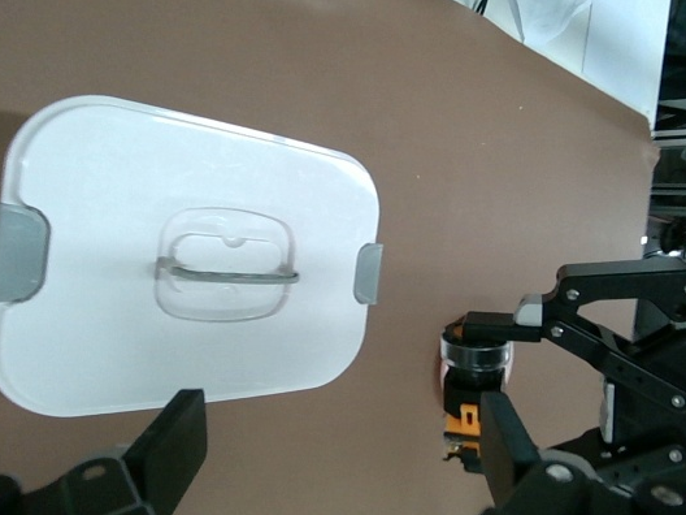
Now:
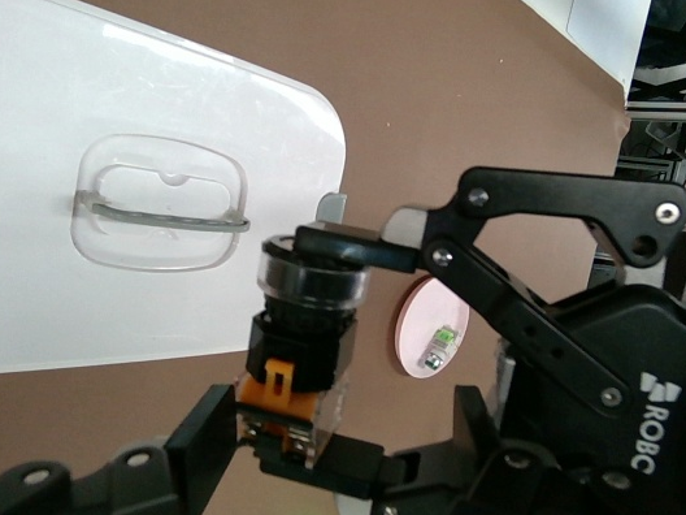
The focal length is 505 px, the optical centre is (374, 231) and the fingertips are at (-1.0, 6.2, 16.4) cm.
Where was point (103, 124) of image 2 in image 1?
[177, 201]
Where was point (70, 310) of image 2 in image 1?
[155, 358]
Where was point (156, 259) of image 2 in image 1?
[223, 311]
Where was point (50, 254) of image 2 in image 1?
[137, 312]
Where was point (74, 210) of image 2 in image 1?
[156, 273]
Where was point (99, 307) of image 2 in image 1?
[178, 355]
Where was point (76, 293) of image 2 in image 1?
[159, 343]
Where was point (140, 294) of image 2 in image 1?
[211, 342]
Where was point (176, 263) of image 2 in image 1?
[239, 313]
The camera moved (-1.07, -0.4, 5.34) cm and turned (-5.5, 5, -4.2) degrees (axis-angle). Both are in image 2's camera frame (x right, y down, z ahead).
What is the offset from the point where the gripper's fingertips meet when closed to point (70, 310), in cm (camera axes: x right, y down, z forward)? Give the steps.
In image 1: (155, 358)
Lens distortion: small
Corrected for the turn = (155, 358) rotated by (5.5, -5, 4.2) degrees = (98, 294)
Parallax in x = 98 - 70 = 28 px
Pixels from centre = 98 - 374 = -276 px
Depth = (focal length * move right - pixels from centre * move ahead) / parallax = (505 * (-1.07) - (-276) * 5.34) / 28 = (-540.35 - (-1473.84)) / 28 = 933.49 / 28 = 33.3 cm
Right of the camera ≈ -20.3 cm
Down from the camera ≈ 5.2 cm
From the fingertips = (right, down, depth) - fingertips = (-20.3, 5.2, 33.3) - (-1.0, 6.2, 16.4) = (-19.3, -1.0, 16.9) cm
Would the fingertips close on that exact spot? no
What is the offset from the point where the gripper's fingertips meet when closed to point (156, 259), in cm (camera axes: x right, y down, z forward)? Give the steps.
In image 1: (223, 311)
Lens distortion: small, but the shift is too small to rely on once the turn is undone
Estimated depth ≈ 36.1 cm
Right of the camera = (x - centre x) * depth / focal length = (156 - 374) * 36.1 / 505 = -15.6 cm
Down from the camera = (y - centre y) * depth / focal length = (259 - 231) * 36.1 / 505 = 2.0 cm
From the fingertips = (right, down, depth) - fingertips = (-15.6, 2.0, 36.1) - (-1.0, 6.2, 16.4) = (-14.6, -4.2, 19.7) cm
Would the fingertips close on that exact spot? no
